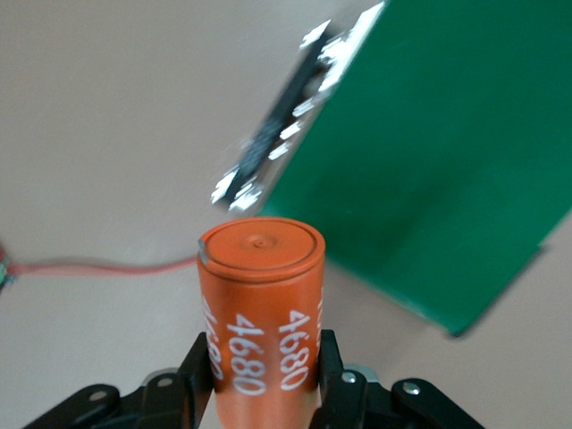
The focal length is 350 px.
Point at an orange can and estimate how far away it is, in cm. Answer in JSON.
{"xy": [261, 264], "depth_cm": 10.8}
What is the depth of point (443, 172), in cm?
19.1
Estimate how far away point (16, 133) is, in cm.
27.8
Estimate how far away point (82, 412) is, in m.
0.098
